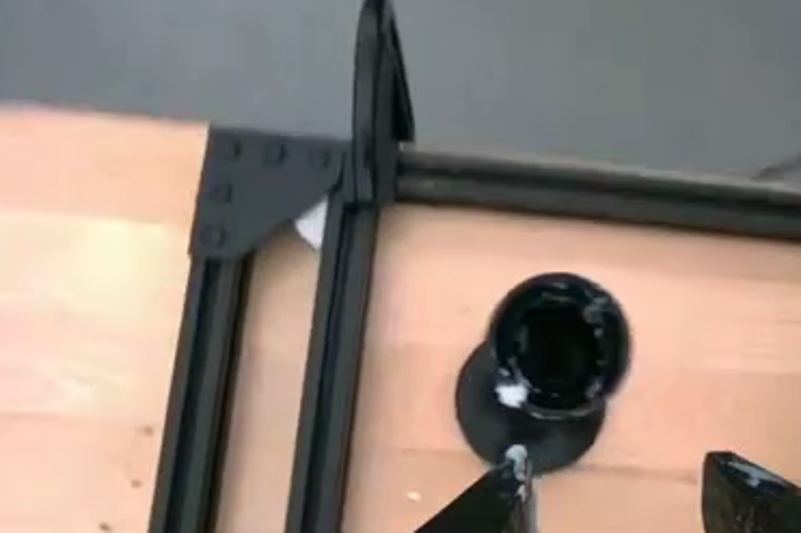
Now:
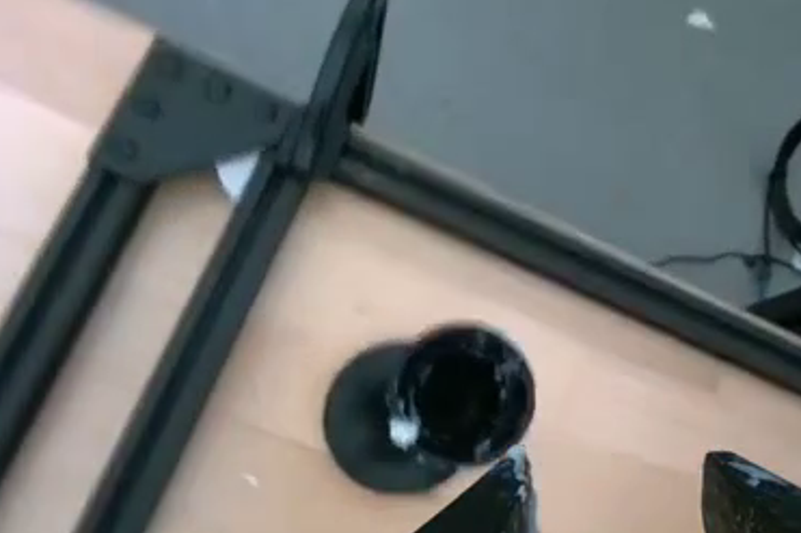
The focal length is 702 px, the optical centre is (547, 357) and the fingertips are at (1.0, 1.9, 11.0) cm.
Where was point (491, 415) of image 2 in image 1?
[596, 358]
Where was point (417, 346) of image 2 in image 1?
[501, 311]
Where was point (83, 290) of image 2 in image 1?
[220, 366]
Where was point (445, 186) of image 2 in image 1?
[503, 169]
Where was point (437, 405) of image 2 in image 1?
[544, 367]
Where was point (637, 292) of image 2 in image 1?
[726, 208]
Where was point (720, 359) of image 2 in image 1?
out of view
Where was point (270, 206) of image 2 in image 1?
[351, 242]
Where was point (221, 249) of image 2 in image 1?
[321, 295]
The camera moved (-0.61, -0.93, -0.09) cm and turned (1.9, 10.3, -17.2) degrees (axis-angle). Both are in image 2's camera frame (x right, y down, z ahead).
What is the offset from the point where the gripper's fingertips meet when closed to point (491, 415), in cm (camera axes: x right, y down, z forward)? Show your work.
Same point in image 1: (596, 358)
Lens distortion: small
With the camera's turn undone = (596, 358) rotated by (-1.9, -10.3, 17.2) degrees = (465, 377)
Parallax in y = 377 - 415 = -38 px
Pixels from centre = 377 - 357 = 20 px
Depth = (focal length * move down - pixels from centre * move ahead) / parallax = (702 * (-0.93) - 20 * (-0.09)) / (-38) = (-652.86 - (-1.8)) / (-38) = -651.06 / (-38) = 17.1 cm
Right of the camera = (x - centre x) * depth / focal length = (491 - 547) * 17.1 / 702 = -1.4 cm
Down from the camera = (y - centre y) * depth / focal length = (415 - 357) * 17.1 / 702 = 1.4 cm
Offset = (right, down, depth) - fingertips = (-1.4, 1.4, 17.1) - (1.0, 1.9, 11.0) = (-2.4, -0.5, 6.1) cm
Would the fingertips close on that exact spot? no
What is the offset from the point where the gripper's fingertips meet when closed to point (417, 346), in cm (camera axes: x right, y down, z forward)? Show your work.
Same point in image 1: (501, 311)
Lens distortion: small
With the camera's turn undone = (501, 311) rotated by (-1.9, -10.3, 17.2) degrees = (386, 302)
Parallax in y = 302 - 346 = -44 px
Pixels from centre = 302 - 357 = -55 px
Depth = (focal length * move down - pixels from centre * move ahead) / parallax = (702 * (-0.93) - (-55) * (-0.09)) / (-44) = (-652.86 - 4.95) / (-44) = -657.81 / (-44) = 15.0 cm
Right of the camera = (x - centre x) * depth / focal length = (417 - 547) * 15.0 / 702 = -2.8 cm
Down from the camera = (y - centre y) * depth / focal length = (346 - 357) * 15.0 / 702 = -0.2 cm
Offset = (right, down, depth) - fingertips = (-2.8, -0.2, 15.0) - (1.0, 1.9, 11.0) = (-3.8, -2.1, 4.0) cm
Would the fingertips close on that exact spot? no
